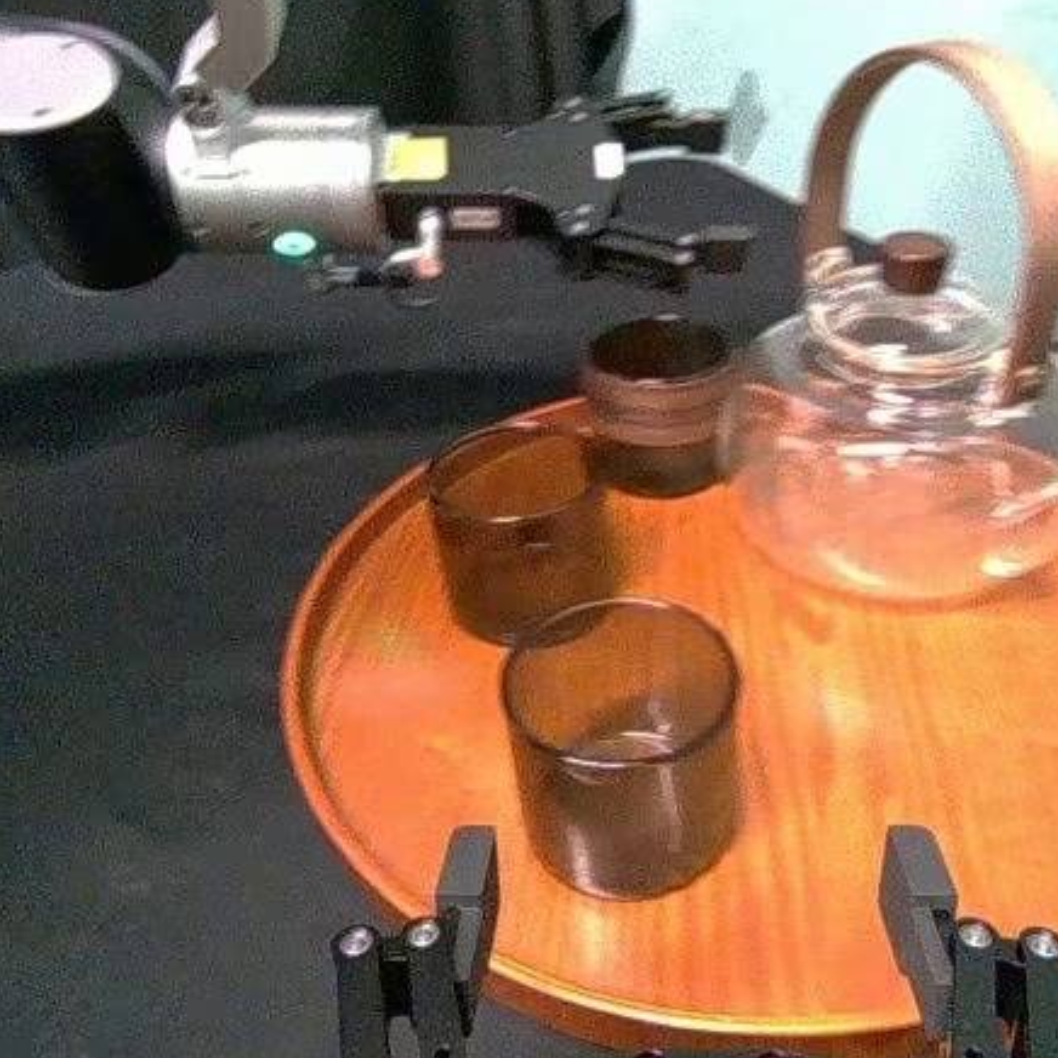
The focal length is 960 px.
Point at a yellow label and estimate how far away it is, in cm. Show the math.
Position in the image: (418, 158)
Edge pixels: (387, 158), (447, 158)
Size in the image = 447 − 387 = 60 px
Real size ≈ 2.4 cm
Distance from the camera = focal length × real size / size in the image = 960 × 2.4 / 60 = 38.4 cm
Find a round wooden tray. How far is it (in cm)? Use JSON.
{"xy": [1049, 721], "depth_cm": 31.5}
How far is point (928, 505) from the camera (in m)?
0.33
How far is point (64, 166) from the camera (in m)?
0.35
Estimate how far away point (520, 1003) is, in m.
0.24
